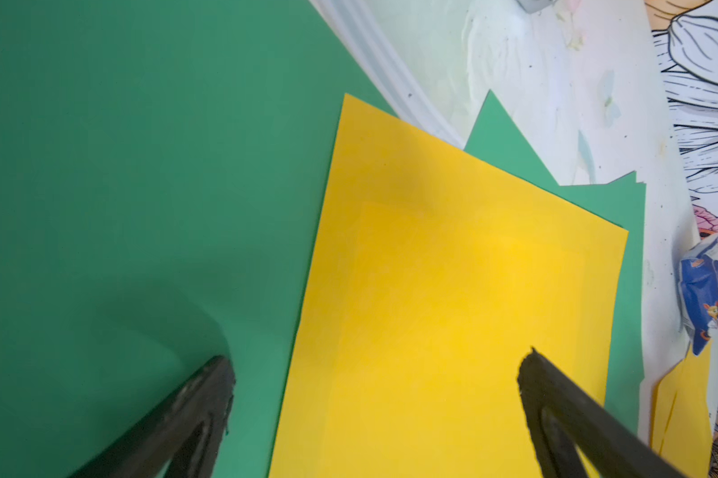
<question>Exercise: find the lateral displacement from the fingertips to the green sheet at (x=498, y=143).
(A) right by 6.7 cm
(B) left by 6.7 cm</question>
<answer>A</answer>
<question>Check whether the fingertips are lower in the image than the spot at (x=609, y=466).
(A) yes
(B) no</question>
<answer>B</answer>
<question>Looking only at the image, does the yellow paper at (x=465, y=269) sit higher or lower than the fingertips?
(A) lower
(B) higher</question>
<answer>B</answer>
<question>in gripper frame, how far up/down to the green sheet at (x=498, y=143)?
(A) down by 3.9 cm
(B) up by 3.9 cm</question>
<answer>B</answer>
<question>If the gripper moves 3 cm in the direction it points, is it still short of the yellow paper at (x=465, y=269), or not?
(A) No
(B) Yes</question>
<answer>B</answer>
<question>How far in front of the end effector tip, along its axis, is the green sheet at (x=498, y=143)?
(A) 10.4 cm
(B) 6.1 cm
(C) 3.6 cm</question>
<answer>A</answer>
